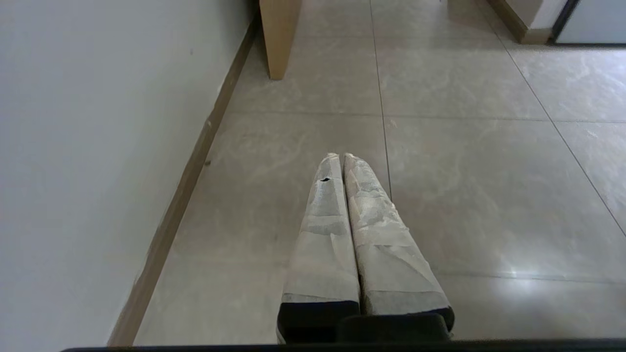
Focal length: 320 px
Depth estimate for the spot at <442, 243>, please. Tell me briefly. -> Somewhere near 83.7 cm.
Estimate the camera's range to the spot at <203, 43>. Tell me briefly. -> Maybe 102.5 cm.
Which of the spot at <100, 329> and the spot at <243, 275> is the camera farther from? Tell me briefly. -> That would be the spot at <243, 275>.
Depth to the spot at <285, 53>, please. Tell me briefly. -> 136.5 cm, roughly.
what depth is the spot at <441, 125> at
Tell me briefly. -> It's roughly 113.7 cm from the lens.
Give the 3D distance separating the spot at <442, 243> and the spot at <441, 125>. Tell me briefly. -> Approximately 48.4 cm.
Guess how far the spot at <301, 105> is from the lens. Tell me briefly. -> Approximately 123.3 cm.
